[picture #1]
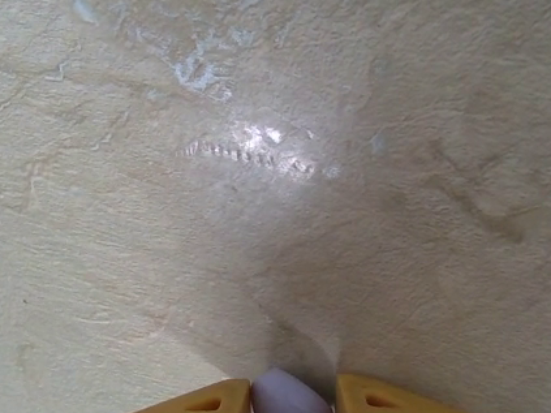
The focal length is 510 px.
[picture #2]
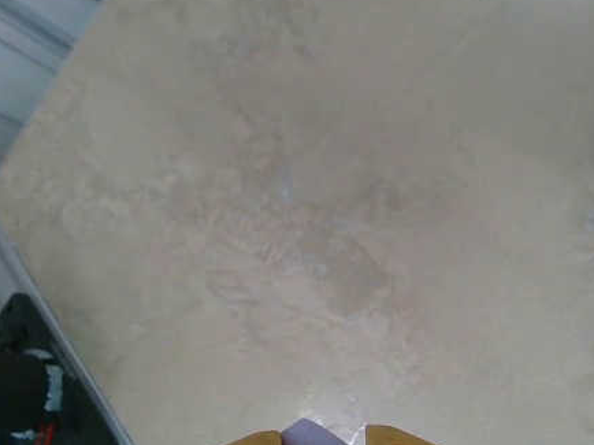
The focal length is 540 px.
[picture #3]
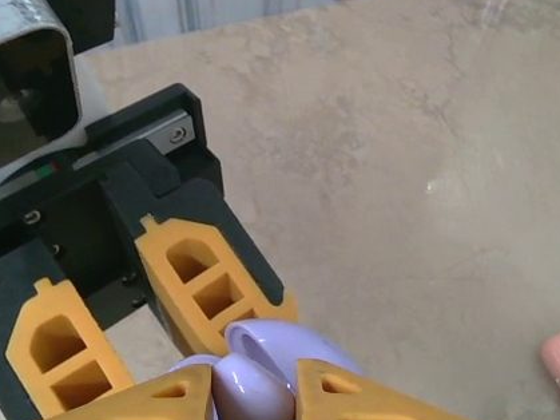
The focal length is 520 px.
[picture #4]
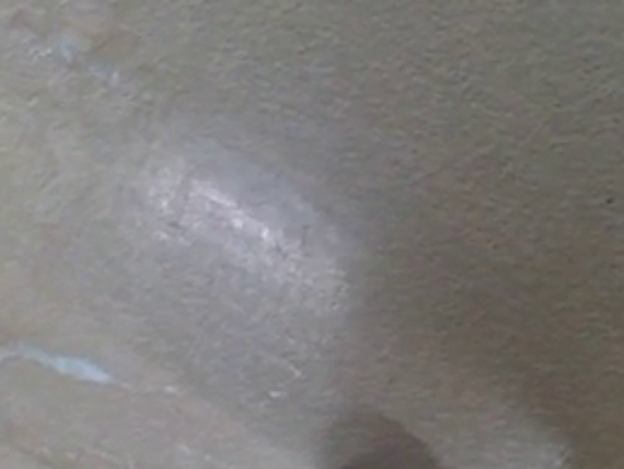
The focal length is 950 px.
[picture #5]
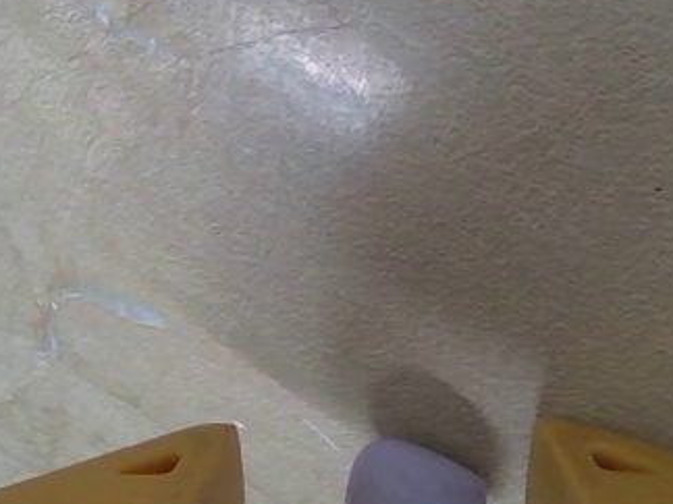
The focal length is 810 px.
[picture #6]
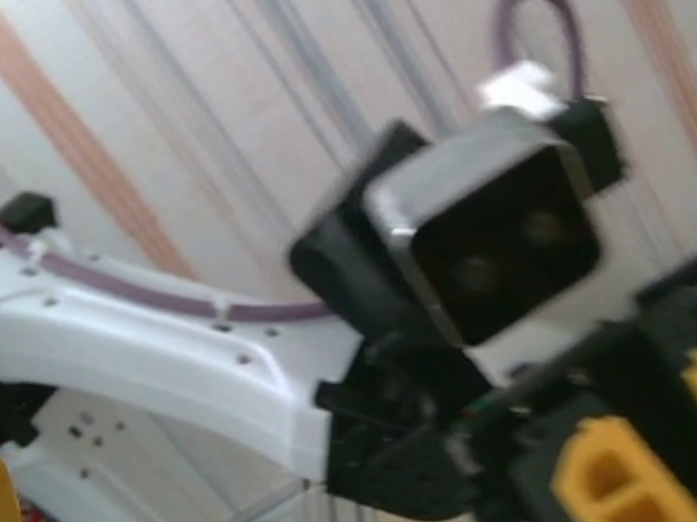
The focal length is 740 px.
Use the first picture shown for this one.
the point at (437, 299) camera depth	7 cm
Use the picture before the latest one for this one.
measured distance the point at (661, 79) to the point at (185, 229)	6 cm
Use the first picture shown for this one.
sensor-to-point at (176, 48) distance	8 cm
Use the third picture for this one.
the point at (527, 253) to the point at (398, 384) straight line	17 cm
